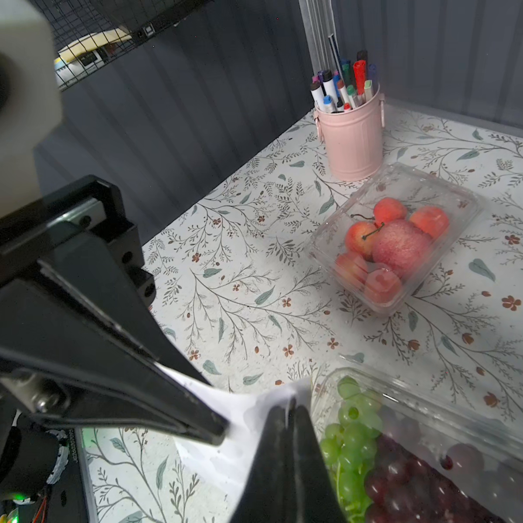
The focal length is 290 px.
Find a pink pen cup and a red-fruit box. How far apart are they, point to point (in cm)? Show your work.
Pink pen cup: at (350, 131), depth ~ 42.6 cm
Red-fruit box: at (382, 242), depth ~ 34.0 cm
Difference across the image ~ 15.5 cm
Depth difference = 42.6 - 34.0 = 8.6 cm
Straight-line distance = sqrt(difference across the image**2 + depth difference**2) = sqrt(15.5**2 + 8.6**2) = 17.7 cm
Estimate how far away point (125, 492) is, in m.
0.32
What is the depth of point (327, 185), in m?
0.51
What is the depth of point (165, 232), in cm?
56.6
